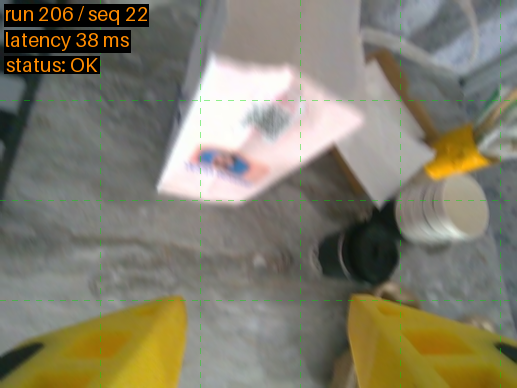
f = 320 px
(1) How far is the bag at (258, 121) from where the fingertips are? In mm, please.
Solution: 180 mm
